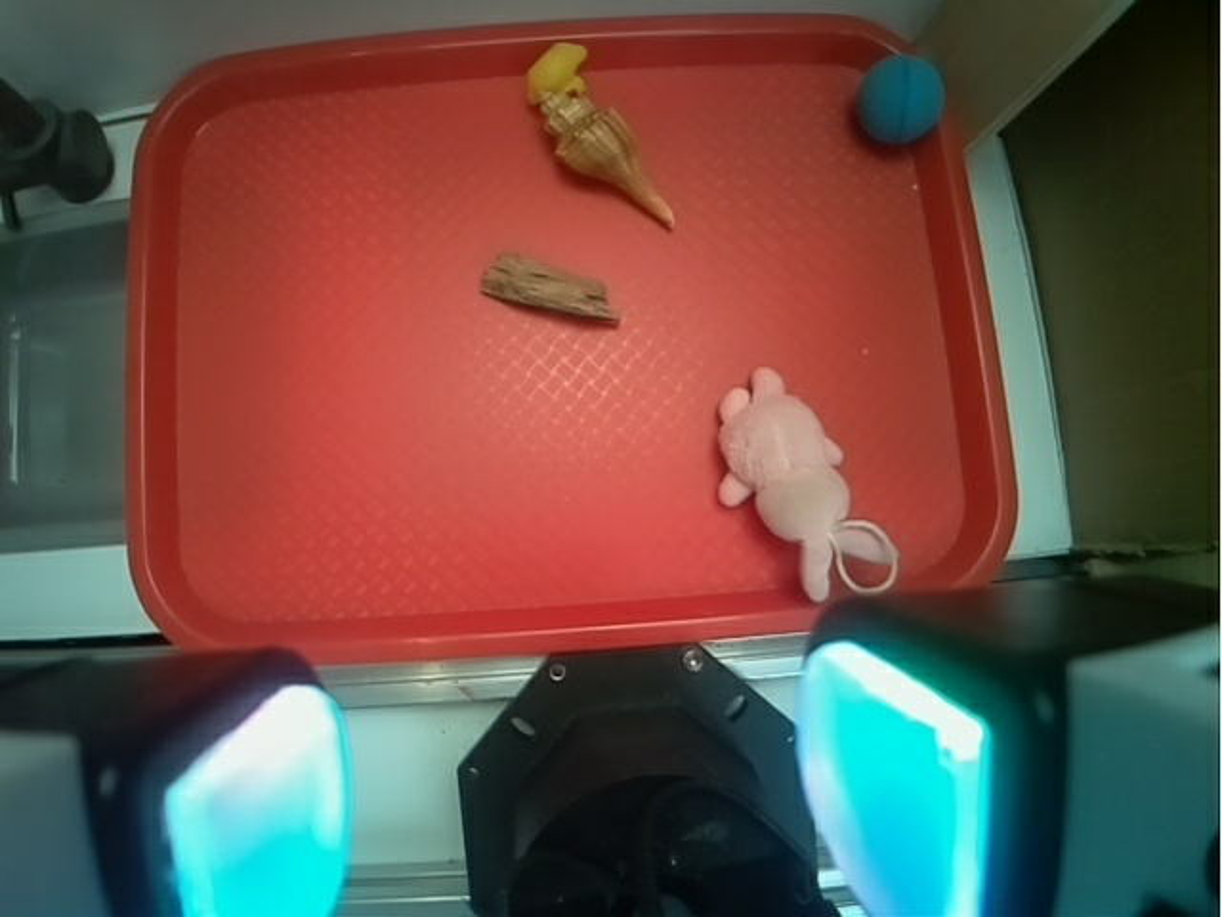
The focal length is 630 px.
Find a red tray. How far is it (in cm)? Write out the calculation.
Pixel: (382, 478)
Opposite edges: (129, 368), (989, 305)
Span in pixels = √((989 − 129)² + (368 − 305)²) = 862 px
True span ≈ 43.3 cm
Depth = focal length × true span ÷ span in pixels = 630 × 43.3 ÷ 862 = 31.6 cm
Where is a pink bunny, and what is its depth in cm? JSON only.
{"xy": [783, 470], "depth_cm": 29.3}
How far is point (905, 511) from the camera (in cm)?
31.3
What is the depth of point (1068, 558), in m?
0.319
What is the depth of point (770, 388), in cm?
30.7
